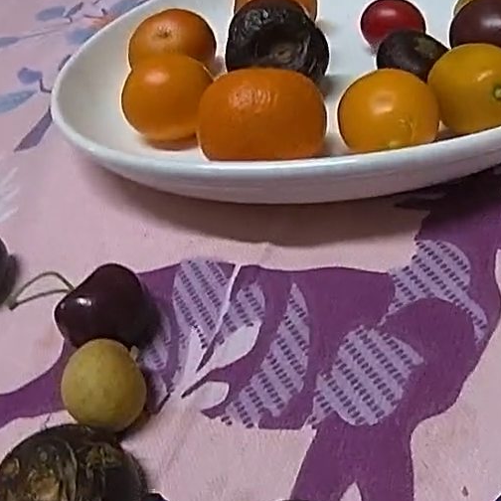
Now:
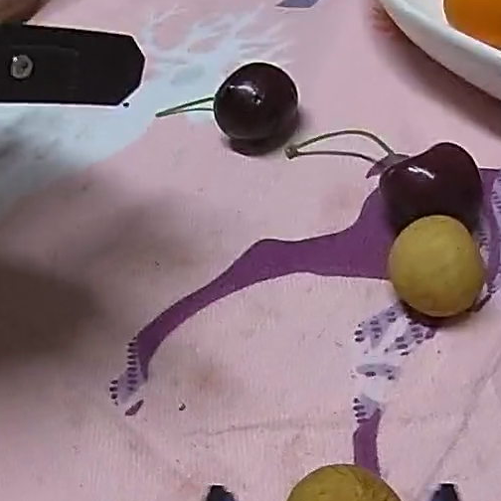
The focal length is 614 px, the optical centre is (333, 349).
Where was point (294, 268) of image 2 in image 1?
[12, 416]
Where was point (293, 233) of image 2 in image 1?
[12, 382]
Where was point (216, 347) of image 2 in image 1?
out of view
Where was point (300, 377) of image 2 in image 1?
out of view
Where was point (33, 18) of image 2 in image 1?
out of view
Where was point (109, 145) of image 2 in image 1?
out of view
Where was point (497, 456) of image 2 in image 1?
out of view
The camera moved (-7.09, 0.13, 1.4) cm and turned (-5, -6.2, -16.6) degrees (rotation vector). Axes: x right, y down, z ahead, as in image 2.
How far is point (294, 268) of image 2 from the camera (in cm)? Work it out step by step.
Same point in image 1: (12, 416)
Lens distortion: too large to triangulate
Depth ≈ 17.0 cm
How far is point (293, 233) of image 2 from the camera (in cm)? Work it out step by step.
Same point in image 1: (12, 382)
Lens distortion: too large to triangulate
Depth ≈ 17.8 cm
